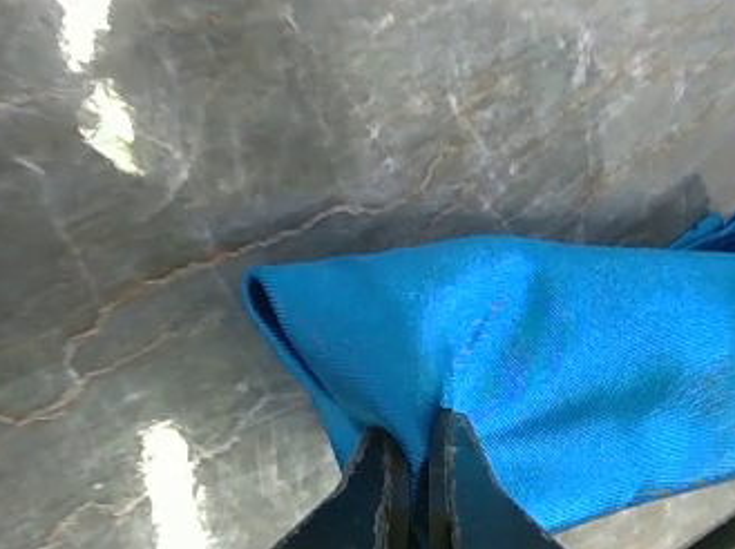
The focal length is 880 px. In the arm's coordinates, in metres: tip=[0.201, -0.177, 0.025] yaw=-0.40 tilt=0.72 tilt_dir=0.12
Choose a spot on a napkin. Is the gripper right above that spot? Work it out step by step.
Napkin: at (644, 353)
Where the gripper would land: (355, 376)
Offset right in the image ≈ 0.057 m
Offset up in the image ≈ -0.007 m (measured in the arm's xy plane; from this camera angle, the point appears above the landing spot)
Image right, in the arm's axes = (cos(yaw), sin(yaw)) = (cos(-0.40), sin(-0.40)) = (0.921, -0.389)
Image up, in the arm's axes = (-sin(yaw), cos(yaw)) = (0.389, 0.921)
Move = offset right · image right + offset up · image up = 0.057 · (0.921, -0.389) + (-0.007) · (0.389, 0.921) = (0.050, -0.029) m
Goal = tip + move = (0.201, -0.177) + (0.050, -0.029) = (0.251, -0.206) m
Length of the move = √(0.050² + (-0.029)²) = 0.058 m
Lined up (within 0.02 m)? 0.058 ≥ 0.02, so no
